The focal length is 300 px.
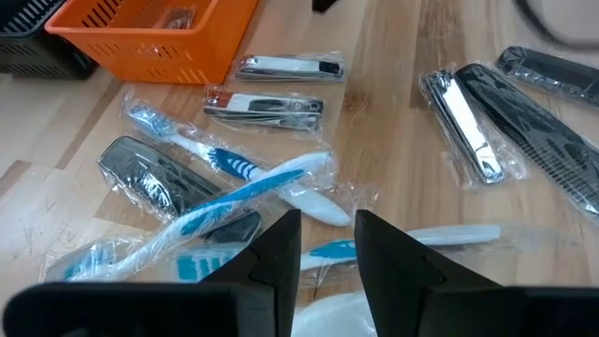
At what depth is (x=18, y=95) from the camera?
251mm

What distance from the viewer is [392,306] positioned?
0.240ft

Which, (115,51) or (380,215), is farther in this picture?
(115,51)

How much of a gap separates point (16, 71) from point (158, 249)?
218 mm

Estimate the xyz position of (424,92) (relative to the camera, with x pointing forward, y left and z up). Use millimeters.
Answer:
(200, -83, 51)

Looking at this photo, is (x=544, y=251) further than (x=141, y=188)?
No

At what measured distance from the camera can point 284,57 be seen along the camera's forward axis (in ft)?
0.739

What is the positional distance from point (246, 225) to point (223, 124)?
7.7 cm

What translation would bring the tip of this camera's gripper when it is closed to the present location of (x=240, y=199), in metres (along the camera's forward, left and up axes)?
(0.052, 0.042, 0.002)

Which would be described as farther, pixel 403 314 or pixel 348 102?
pixel 348 102

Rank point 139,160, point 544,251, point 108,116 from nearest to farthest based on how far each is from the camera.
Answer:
1. point 544,251
2. point 139,160
3. point 108,116

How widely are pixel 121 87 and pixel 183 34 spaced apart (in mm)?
96

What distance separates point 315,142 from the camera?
0.624 feet

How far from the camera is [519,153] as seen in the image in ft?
0.554

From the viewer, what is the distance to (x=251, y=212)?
16.6 cm

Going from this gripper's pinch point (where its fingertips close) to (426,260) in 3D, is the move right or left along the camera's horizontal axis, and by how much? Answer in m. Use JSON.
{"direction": "right", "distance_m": 0.018}

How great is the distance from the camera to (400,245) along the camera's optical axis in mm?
76

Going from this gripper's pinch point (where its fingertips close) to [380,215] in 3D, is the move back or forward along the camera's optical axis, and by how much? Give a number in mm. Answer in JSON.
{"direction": "forward", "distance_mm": 52}

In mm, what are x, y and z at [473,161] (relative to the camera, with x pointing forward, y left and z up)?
(170, -98, 5)

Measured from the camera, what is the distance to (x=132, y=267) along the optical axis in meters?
0.158

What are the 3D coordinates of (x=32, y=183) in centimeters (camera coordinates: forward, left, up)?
(20.2, 18.0, -0.9)

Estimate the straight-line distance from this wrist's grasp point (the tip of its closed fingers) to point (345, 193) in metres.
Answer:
0.063

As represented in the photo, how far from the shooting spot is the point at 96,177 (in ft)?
0.649

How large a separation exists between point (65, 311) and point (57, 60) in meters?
0.261

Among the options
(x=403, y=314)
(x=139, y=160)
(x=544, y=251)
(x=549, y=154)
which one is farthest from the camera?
(x=139, y=160)

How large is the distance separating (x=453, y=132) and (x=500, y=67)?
2.60 inches

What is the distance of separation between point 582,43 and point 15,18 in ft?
1.487
